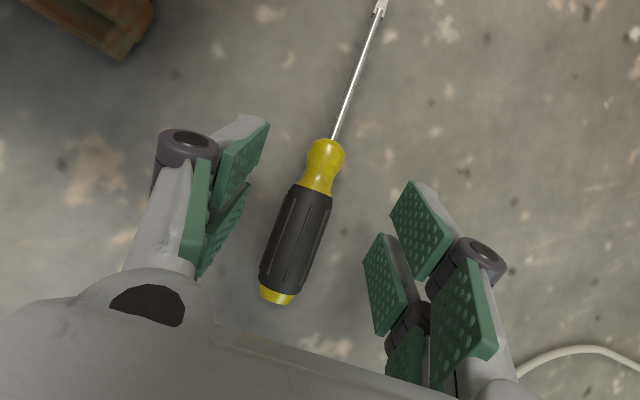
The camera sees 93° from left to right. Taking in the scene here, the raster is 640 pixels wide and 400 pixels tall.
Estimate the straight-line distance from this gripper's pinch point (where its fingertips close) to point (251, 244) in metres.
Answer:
0.079

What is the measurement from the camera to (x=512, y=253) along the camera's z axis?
229mm

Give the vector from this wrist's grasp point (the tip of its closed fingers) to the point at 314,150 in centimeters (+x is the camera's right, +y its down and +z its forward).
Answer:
(-0.3, -3.5, 4.7)

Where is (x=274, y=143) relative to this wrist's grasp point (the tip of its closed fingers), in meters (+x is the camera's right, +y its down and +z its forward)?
(-0.028, -0.042, 0.060)

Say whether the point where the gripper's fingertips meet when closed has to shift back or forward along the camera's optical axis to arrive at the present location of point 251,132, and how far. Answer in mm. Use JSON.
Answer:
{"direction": "back", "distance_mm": 22}

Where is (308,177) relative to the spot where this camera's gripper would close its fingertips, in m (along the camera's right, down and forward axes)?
(-0.007, -0.019, 0.047)

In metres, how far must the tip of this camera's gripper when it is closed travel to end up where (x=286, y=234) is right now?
0.046

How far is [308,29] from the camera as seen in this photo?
0.617 feet

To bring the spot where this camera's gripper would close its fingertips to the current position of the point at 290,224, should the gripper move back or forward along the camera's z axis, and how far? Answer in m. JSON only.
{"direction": "forward", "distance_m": 0.040}

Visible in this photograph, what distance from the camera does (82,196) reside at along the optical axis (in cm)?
17.1

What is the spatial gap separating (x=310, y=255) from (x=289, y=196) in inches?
1.42

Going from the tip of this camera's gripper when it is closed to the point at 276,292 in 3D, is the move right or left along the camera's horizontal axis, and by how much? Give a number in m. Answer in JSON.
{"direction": "left", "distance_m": 0.024}

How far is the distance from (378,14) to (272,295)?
180mm

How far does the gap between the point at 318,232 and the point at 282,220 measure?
0.022m

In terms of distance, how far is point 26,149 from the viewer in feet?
0.537

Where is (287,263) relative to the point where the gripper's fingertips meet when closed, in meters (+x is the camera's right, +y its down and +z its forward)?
(-0.018, 0.029, 0.038)

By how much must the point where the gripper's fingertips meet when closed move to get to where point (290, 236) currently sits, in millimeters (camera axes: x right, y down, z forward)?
(-16, 14, 39)

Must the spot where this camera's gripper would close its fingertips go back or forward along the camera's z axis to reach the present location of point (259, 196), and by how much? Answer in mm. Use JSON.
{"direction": "forward", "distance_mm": 61}

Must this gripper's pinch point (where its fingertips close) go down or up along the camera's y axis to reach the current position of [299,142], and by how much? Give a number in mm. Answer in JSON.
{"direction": "up", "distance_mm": 43}

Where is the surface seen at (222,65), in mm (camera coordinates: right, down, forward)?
(-58, -80, 180)
